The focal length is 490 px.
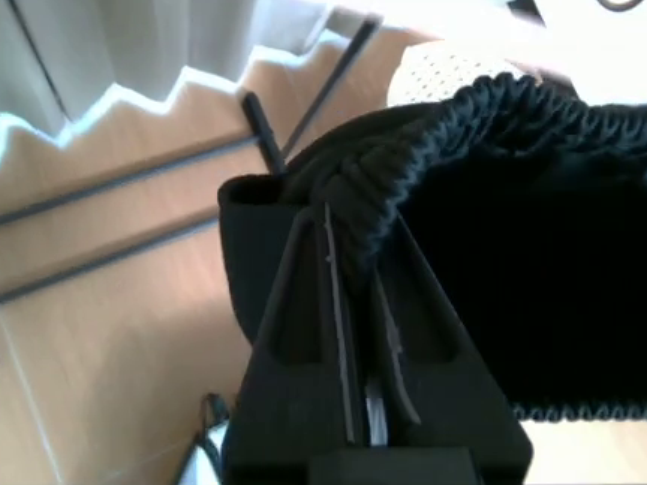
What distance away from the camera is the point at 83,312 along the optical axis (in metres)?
1.085

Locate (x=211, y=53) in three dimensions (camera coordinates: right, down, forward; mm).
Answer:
(-276, -468, 1193)

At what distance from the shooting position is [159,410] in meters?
1.078

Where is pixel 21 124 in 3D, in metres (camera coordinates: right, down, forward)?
(-0.709, -0.276, 1.118)

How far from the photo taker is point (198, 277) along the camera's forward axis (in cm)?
117.5

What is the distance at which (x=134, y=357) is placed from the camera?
42.98 inches

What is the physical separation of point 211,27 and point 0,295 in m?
0.757

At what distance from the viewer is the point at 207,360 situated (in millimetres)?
1135

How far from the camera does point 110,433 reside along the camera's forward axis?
40.86 inches

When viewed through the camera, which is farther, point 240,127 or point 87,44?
point 240,127

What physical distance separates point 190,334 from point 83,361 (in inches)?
9.33

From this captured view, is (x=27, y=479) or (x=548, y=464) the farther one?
(x=548, y=464)

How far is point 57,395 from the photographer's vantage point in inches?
40.53

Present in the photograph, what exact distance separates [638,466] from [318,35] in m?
1.510

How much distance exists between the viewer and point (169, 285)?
115.2cm

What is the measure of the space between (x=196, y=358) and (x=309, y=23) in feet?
2.859

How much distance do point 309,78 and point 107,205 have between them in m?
0.657

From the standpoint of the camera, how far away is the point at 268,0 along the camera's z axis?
111.1 cm

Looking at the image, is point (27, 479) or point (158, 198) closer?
point (27, 479)

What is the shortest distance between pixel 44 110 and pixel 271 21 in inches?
22.49

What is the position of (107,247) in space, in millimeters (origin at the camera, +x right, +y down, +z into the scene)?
(-508, 12, 1132)
